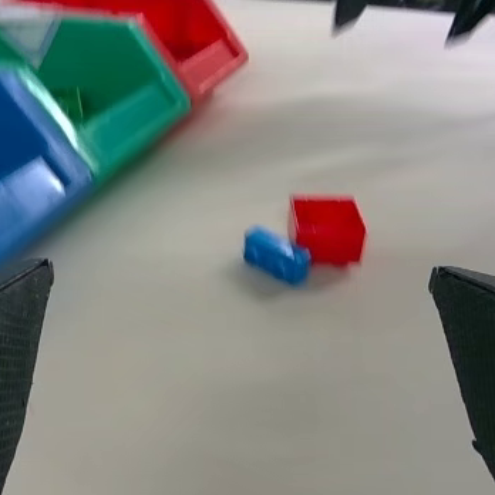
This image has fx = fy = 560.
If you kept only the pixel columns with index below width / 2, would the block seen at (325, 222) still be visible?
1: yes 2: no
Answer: 2
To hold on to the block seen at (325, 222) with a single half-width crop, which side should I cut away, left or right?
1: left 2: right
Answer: 1
